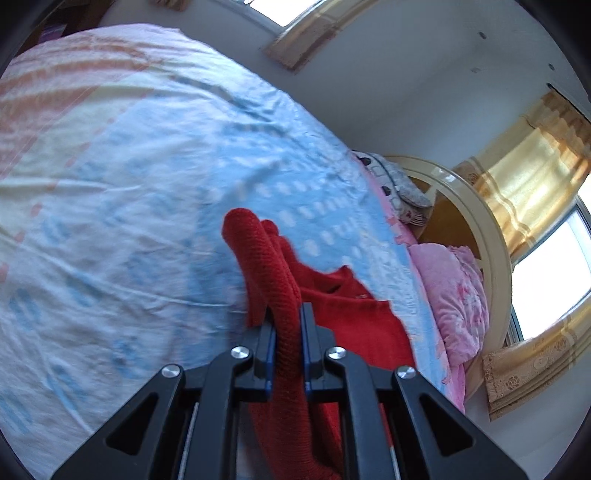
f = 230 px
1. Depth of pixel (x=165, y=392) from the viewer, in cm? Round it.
5 cm.
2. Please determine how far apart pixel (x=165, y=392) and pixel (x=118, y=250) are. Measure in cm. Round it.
13 cm.
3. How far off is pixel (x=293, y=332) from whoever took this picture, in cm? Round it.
10 cm.
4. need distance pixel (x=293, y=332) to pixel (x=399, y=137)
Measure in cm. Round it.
203 cm.
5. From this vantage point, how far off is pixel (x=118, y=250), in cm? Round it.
14 cm.
